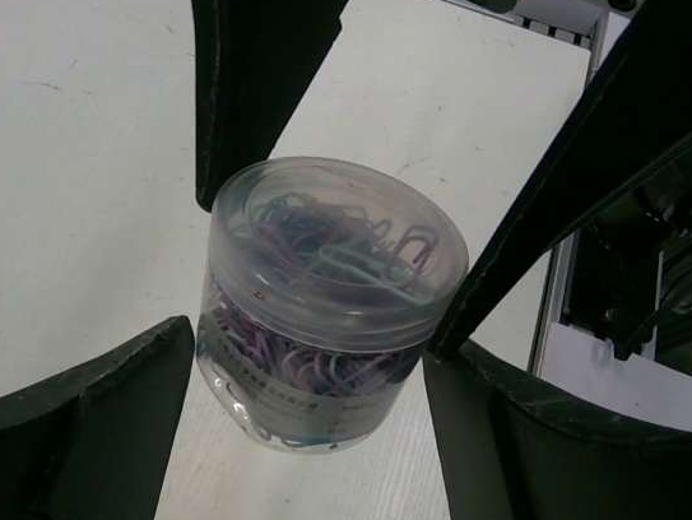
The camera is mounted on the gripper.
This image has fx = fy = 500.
Query: Estimate, in the real 3D scene, the distance from point (548, 269) to point (686, 493).
Result: approximately 40.4 cm
Query: What is the direct line distance between point (622, 399) and point (240, 59)?
Result: approximately 39.3 cm
Query: Estimate the true distance between point (5, 278) and point (607, 426).
Result: approximately 41.3 cm
Query: does point (5, 278) exceed 27 cm in distance from the camera
(Y/N)
Result: Y
